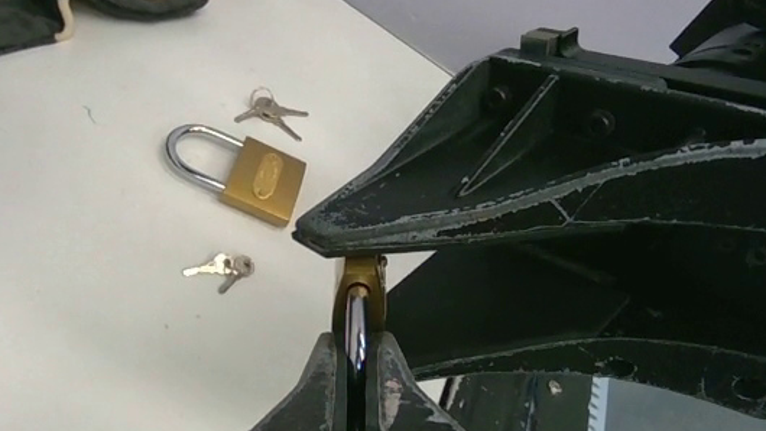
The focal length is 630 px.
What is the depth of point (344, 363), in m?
0.119
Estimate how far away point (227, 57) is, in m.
0.537
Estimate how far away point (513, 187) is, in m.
0.146
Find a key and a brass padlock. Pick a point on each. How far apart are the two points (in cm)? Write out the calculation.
Key: pixel (242, 266), depth ≈ 40.8 cm
Brass padlock: pixel (257, 191), depth ≈ 43.6 cm
Gap in the image plane ≈ 5.3 cm
Depth gap = 43.6 − 40.8 = 2.8 cm
Straight-line distance = √(gap in the image plane² + depth gap²) = √(5.3² + 2.8²) = 6.0 cm
